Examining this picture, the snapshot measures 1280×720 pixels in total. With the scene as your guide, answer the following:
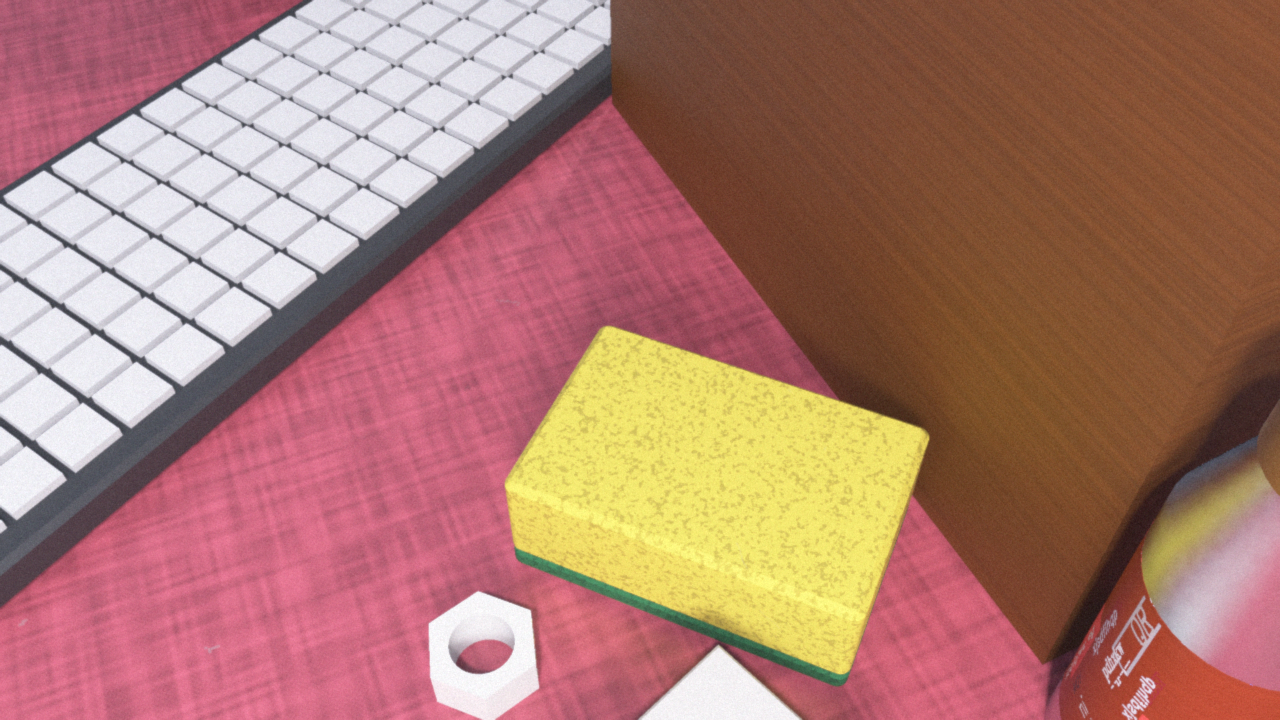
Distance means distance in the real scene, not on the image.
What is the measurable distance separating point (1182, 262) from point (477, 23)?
32.3 cm

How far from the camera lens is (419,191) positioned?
0.405 meters

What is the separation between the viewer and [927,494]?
0.335 m

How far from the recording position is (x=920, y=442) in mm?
310

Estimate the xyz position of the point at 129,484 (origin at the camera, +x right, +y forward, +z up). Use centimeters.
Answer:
(-14.4, 33.8, -3.5)

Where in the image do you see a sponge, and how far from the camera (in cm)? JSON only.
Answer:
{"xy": [717, 500], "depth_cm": 29.8}

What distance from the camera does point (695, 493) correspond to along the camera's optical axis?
30.0 cm

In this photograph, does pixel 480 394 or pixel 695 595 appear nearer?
pixel 695 595

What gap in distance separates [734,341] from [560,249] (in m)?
0.071

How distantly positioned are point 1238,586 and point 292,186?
12.34 inches

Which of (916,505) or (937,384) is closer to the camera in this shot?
(937,384)

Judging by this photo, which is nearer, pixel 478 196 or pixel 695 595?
pixel 695 595

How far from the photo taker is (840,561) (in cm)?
28.7

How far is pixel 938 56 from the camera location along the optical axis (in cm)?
26.2

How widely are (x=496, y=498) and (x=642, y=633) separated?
6.0 cm

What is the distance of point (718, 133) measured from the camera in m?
0.381

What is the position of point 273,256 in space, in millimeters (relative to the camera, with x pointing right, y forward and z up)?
(-118, 388, 33)

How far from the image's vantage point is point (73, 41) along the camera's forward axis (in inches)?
19.25
